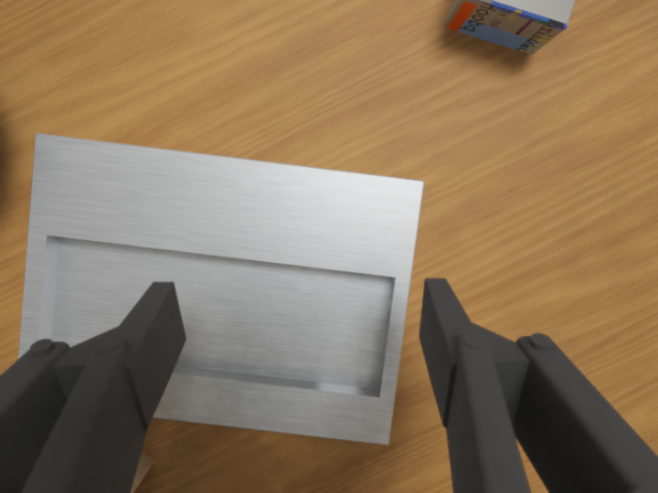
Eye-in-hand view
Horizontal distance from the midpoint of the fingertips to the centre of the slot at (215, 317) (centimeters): 4 centimetres
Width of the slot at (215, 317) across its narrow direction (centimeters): 5 centimetres
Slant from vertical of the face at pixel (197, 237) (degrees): 90°
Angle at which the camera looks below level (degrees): 86°
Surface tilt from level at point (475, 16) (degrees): 90°
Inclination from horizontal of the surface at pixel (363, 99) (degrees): 0°
